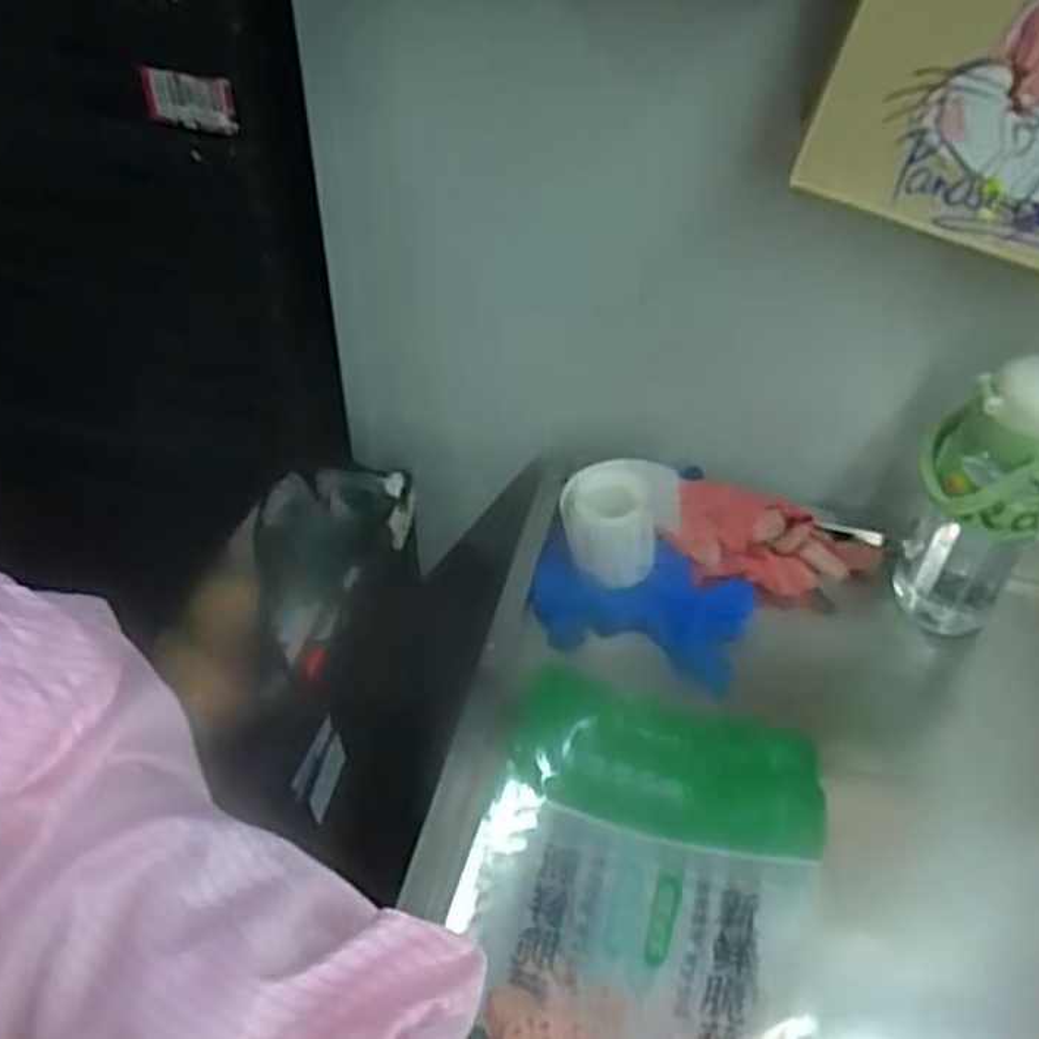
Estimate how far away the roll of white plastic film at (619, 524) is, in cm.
75.8
